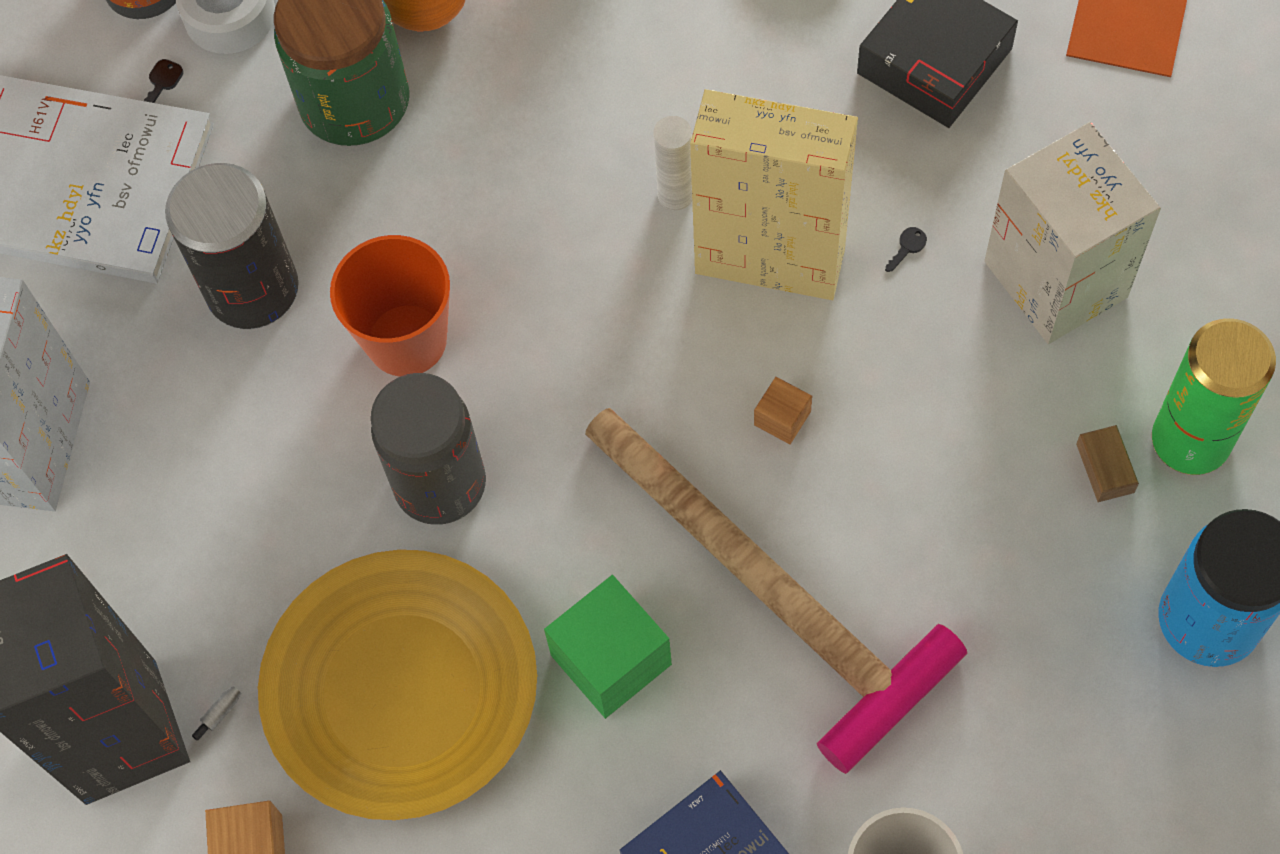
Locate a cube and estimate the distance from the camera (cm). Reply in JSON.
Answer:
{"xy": [608, 646], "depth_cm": 133.4}

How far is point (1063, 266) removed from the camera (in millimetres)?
1372

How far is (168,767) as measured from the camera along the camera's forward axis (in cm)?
136.4

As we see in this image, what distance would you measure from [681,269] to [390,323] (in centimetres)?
20.5

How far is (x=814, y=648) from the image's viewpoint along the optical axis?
1.370 m

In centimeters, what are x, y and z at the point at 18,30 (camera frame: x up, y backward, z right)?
(29.5, -160.1, -46.3)

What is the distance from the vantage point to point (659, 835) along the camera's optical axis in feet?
4.304

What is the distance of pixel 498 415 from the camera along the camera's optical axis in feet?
4.792

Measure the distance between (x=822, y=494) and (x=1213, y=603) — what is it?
0.892 feet

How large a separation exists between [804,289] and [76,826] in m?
0.596

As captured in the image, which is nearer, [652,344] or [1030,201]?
[1030,201]

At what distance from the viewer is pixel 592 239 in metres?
1.512

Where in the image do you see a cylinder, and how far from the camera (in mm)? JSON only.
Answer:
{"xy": [673, 162], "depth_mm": 1457}

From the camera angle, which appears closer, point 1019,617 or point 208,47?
point 1019,617

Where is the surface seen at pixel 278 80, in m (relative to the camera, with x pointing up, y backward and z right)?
(0.254, -1.575, -0.265)

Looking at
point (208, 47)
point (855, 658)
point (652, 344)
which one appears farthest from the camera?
point (208, 47)

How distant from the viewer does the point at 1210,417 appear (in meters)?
1.335

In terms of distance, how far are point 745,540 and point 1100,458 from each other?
240mm

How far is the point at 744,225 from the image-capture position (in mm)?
1416
